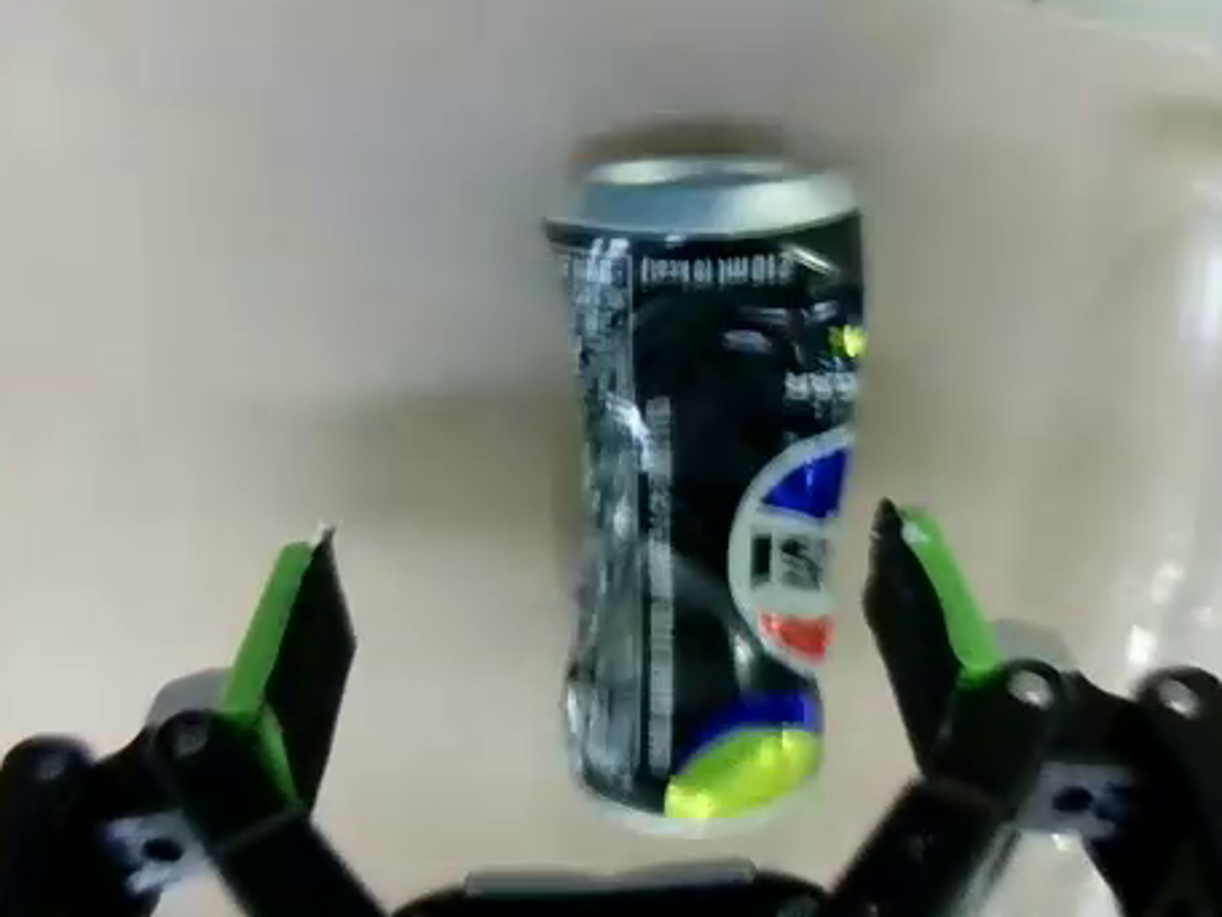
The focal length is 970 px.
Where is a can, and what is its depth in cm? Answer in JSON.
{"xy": [714, 282], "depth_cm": 12.8}
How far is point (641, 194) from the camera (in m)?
0.129
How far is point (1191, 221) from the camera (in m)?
0.152
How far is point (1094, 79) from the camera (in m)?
0.146
